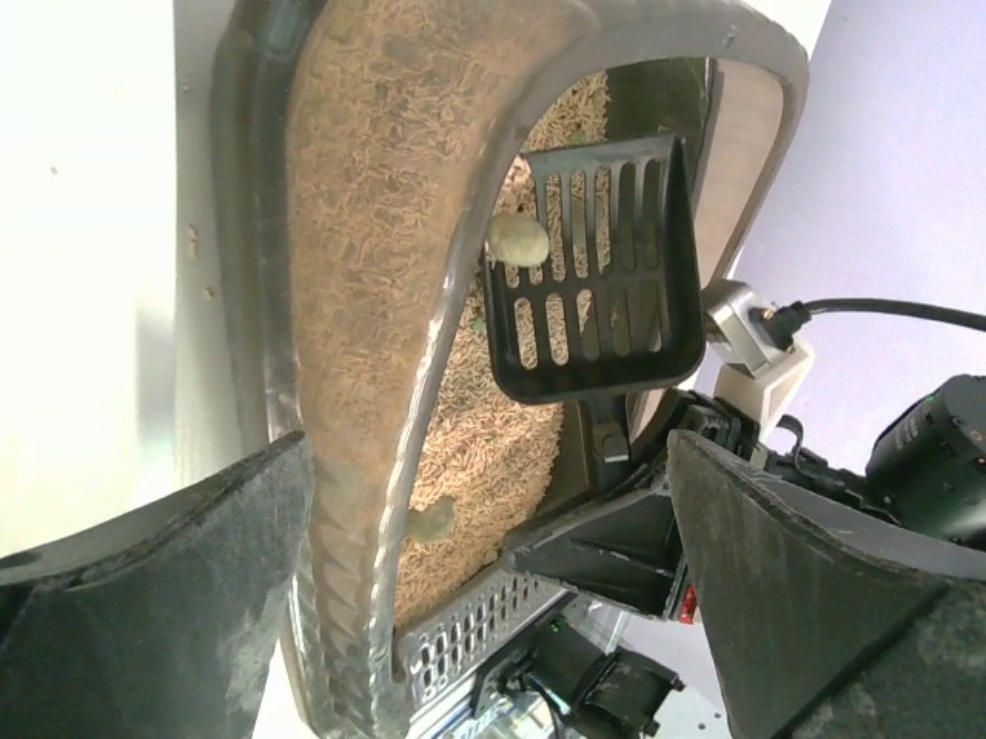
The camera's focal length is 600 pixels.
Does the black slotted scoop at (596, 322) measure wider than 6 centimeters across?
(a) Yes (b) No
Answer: a
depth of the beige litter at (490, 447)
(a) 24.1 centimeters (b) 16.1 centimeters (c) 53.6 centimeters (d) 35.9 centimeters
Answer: d
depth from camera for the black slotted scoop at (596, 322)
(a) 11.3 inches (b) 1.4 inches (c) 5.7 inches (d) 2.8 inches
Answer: a
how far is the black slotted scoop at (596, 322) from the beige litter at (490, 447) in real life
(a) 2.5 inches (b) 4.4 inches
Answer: b
